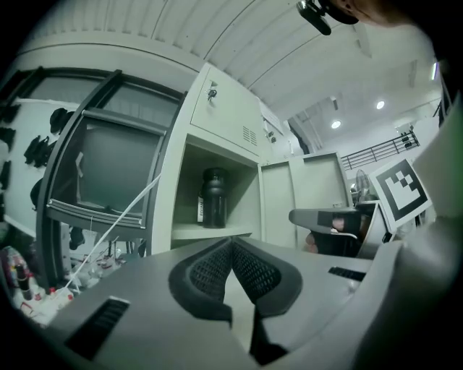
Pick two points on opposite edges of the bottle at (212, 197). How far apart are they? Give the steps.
Actual size ≈ 8.5 cm
Edge pixels: (200, 197), (226, 198)
Size in the image = √((226 − 200)² + (198 − 197)²) = 26 px
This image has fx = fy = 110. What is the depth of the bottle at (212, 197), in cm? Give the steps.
Depth = focal length × actual size / size in the image = 110 × 8.5 / 26 = 36.0 cm
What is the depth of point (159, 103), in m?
1.038
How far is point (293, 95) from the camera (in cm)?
141.9
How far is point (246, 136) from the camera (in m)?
0.370
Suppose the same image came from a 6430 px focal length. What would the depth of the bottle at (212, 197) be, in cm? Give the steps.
Depth = focal length × actual size / size in the image = 6430 × 8.5 / 26 = 2102.1 cm
